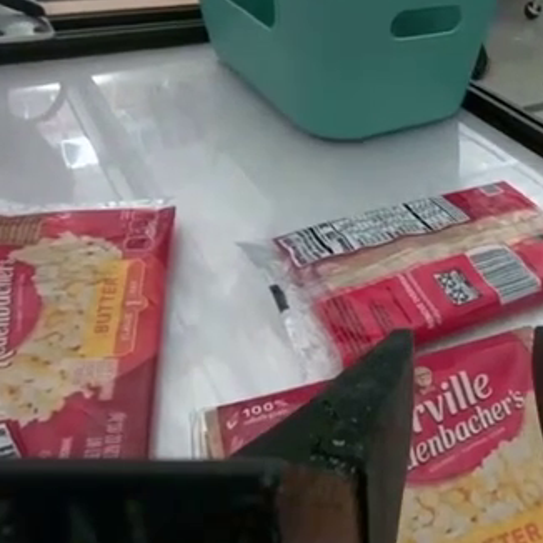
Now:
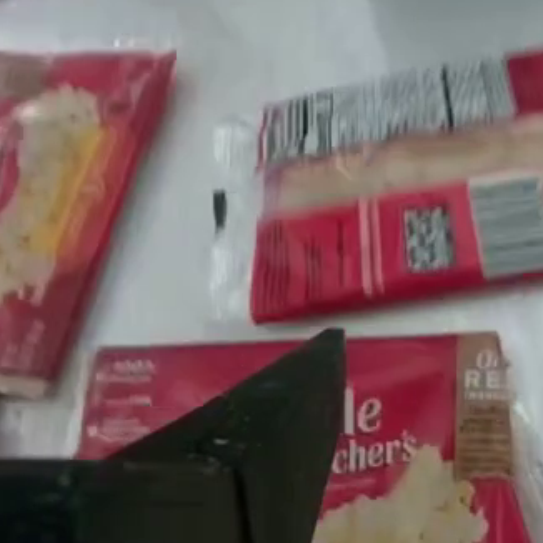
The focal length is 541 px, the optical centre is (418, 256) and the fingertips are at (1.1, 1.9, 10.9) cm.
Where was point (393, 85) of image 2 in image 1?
[376, 215]
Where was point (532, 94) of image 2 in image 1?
[473, 209]
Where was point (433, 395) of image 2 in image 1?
[517, 362]
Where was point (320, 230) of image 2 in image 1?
[376, 294]
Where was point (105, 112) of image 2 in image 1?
[125, 248]
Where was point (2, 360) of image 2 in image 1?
[85, 453]
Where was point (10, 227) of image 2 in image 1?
[51, 342]
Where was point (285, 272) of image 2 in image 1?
[359, 325]
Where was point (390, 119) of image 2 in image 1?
[387, 230]
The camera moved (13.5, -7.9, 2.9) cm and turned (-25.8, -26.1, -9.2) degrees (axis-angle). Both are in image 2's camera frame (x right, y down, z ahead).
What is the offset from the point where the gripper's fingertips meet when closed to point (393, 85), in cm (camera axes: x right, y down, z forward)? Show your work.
Match in image 1: (376, 215)
Lens distortion: small
With the camera's turn undone = (376, 215) rotated by (25.8, 26.1, 9.2) degrees = (684, -62)
Shift in x = 684 − 393 = 291 px
Pixels from centre = 684 − 418 = 266 px
Depth = (focal length × move right − pixels from centre × move ahead) ÷ shift = (541 × 13.5 − 266 × 2.9) ÷ 291 = (7303.5 − 771.4) ÷ 291 = 6532.1 ÷ 291 = 22.4 cm
Right of the camera = (x − centre x) × depth ÷ focal length = (393 − 418) × 22.4 ÷ 541 = -1.0 cm
Down from the camera = (y − centre y) × depth ÷ focal length = (85 − 256) × 22.4 ÷ 541 = -7.1 cm
Offset = (right, down, depth) − fingertips = (-1.0, -7.1, 22.4) − (1.1, 1.9, 10.9) = (-2.1, -9.0, 11.5) cm
Would closing now pinch that exact spot? no
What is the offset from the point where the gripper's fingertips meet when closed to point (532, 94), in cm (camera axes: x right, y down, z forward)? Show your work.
Match in image 1: (473, 209)
Lens distortion: small
With the camera's turn undone = (473, 209) rotated by (25.8, 26.1, 9.2) degrees = (831, -69)
Shift in x = 831 − 532 = 299 px
Pixels from centre = 831 − 418 = 413 px
Depth = (focal length × move right − pixels from centre × move ahead) ÷ shift = (541 × 13.5 − 413 × 2.9) ÷ 299 = (7303.5 − 1197.7) ÷ 299 = 6105.8 ÷ 299 = 20.4 cm
Right of the camera = (x − centre x) × depth ÷ focal length = (532 − 418) × 20.4 ÷ 541 = 4.3 cm
Down from the camera = (y − centre y) × depth ÷ focal length = (94 − 256) × 20.4 ÷ 541 = -6.1 cm
Offset = (right, down, depth) − fingertips = (4.3, -6.1, 20.4) − (1.1, 1.9, 10.9) = (3.2, -8.0, 9.5) cm
Would closing now pinch that exact spot? no
